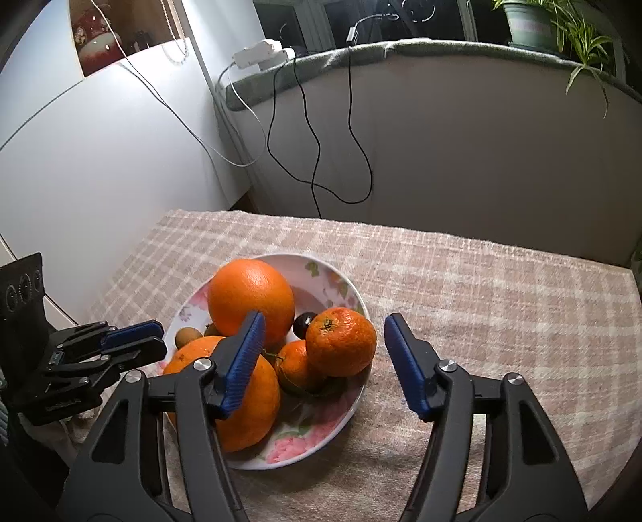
The breadth of the small orange fruit at pixel [340, 337] is about 3.7 centimetres.
Seen from the camera, the flowered plate lies at a depth of 12.2 centimetres.
A straight line from the flowered plate at pixel [304, 427] to the cloth at pixel [516, 318] would be 17.6 centimetres long.
